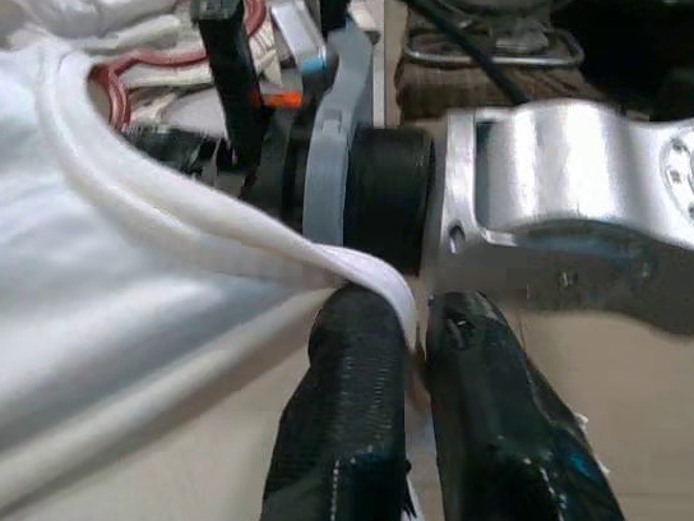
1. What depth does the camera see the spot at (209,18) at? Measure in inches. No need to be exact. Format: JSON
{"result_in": 5}
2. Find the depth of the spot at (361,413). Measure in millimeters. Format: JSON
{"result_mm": 61}
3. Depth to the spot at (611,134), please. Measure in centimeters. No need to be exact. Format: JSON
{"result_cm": 15}
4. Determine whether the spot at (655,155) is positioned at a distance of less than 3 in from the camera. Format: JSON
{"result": false}
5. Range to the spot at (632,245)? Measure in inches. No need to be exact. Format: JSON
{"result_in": 5}
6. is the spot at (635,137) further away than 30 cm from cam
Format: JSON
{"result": false}
